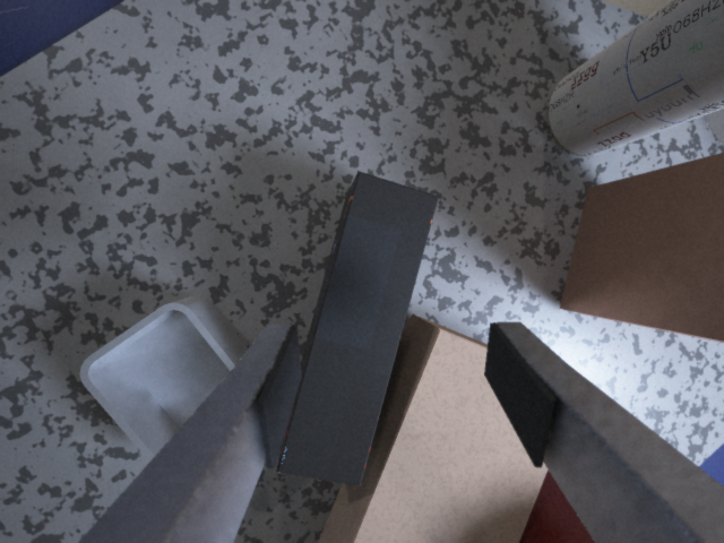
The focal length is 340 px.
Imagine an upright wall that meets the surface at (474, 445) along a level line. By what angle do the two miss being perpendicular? Approx. 0 deg
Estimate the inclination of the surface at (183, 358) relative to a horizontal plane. Approx. 0 deg
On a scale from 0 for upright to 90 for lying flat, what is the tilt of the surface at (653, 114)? Approx. 0 deg
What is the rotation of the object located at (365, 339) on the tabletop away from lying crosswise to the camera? Approx. 75 deg
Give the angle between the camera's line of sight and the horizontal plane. Approx. 82 deg
